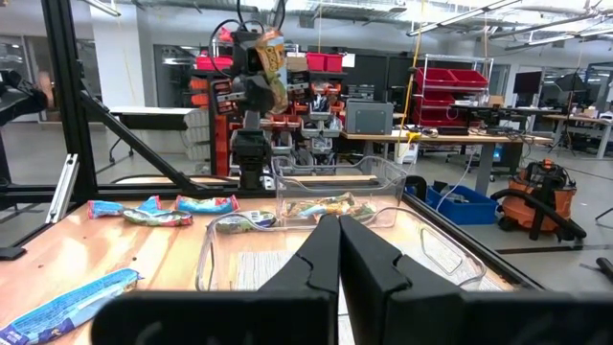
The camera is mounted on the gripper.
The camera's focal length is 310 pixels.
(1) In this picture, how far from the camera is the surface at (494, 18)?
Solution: Roughly 4.61 m from the viewpoint.
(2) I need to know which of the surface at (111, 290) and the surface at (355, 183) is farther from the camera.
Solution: The surface at (355, 183) sits farther back.
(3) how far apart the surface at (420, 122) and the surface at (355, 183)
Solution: It's about 3.01 m.
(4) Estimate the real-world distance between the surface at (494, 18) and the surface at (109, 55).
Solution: It's about 5.72 m.
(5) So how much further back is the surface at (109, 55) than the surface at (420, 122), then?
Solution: I'd say 0.91 m.
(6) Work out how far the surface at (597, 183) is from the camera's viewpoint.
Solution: Somewhere near 3.79 m.
